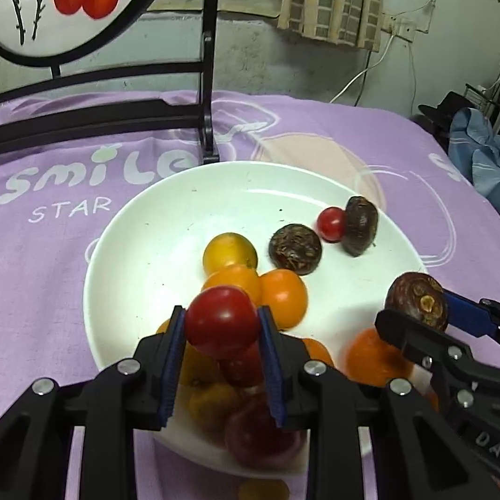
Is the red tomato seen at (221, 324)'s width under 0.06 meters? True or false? True.
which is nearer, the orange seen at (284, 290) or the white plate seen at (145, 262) The orange.
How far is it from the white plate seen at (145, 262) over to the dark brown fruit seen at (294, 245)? Roughly 0.112 meters.
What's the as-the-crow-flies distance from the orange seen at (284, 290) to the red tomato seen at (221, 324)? Roughly 0.076 meters.
